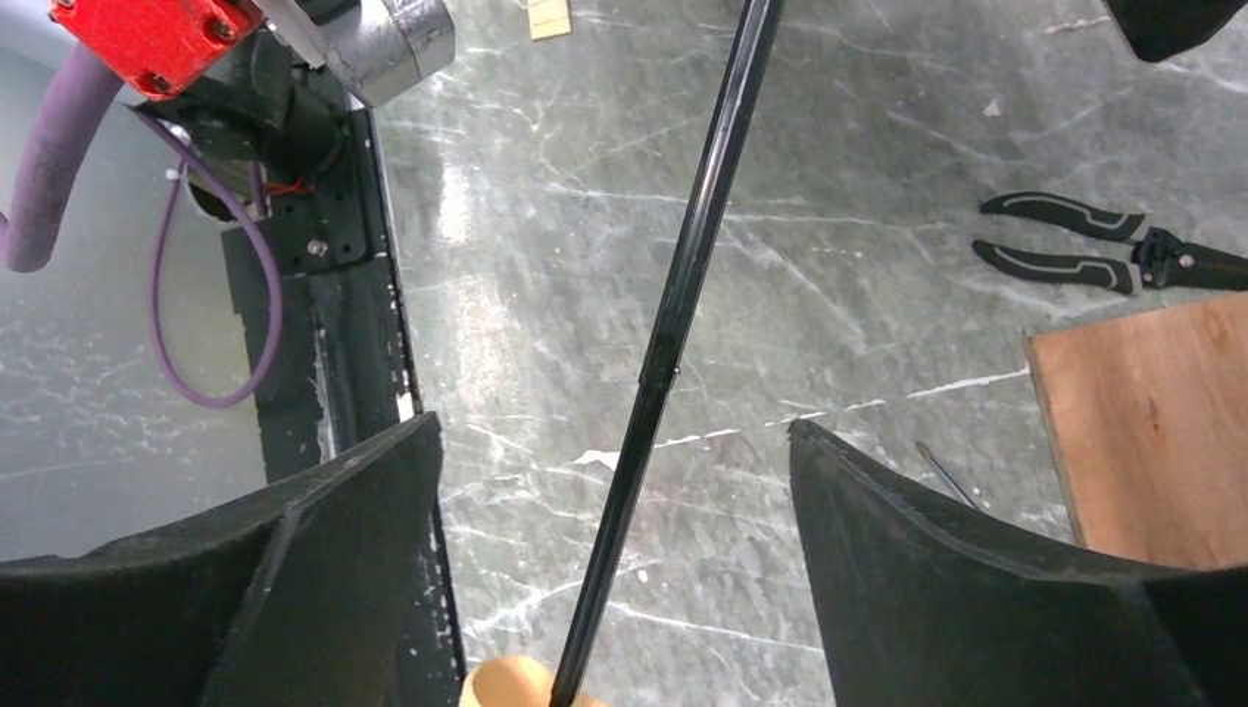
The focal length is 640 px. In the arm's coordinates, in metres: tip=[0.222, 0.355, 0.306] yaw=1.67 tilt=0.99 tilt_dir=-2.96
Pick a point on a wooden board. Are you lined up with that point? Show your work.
Wooden board: pixel (1163, 427)
Where the gripper would land if lowered vertically: (678, 425)
Error right in the image ≈ 0.304 m
Error up in the image ≈ -0.001 m
Image right, in the arm's axes = (cos(yaw), sin(yaw)) = (cos(1.67), sin(1.67)) = (-0.099, 0.995)
Image up, in the arm's axes = (-sin(yaw), cos(yaw)) = (-0.995, -0.099)
Move = error right × image right + error up × image up = 0.304 × (-0.099, 0.995) + (-0.001) × (-0.995, -0.099) = (-0.029, 0.303) m
New position = tip + move = (0.222, 0.355) + (-0.029, 0.303) = (0.193, 0.658) m
Length of the move = √((-0.029)² + 0.303²) = 0.304 m
Lined up (within 0.02 m)? 0.304 ≥ 0.02, so no
